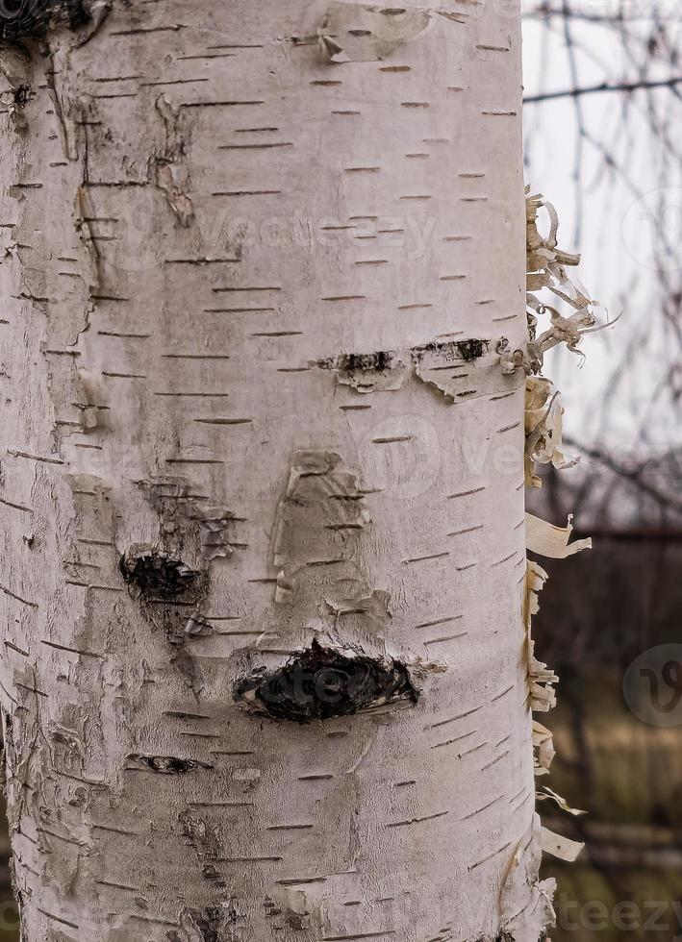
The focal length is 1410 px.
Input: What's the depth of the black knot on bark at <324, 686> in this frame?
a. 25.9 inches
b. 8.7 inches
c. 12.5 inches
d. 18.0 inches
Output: a
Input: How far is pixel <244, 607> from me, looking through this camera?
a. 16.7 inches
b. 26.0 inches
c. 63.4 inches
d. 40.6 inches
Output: b
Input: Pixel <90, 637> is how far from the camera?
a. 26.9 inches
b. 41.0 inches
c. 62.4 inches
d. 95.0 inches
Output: a
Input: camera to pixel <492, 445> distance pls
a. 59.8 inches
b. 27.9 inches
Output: b
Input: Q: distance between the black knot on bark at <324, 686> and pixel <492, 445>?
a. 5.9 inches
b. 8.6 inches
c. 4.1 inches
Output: a
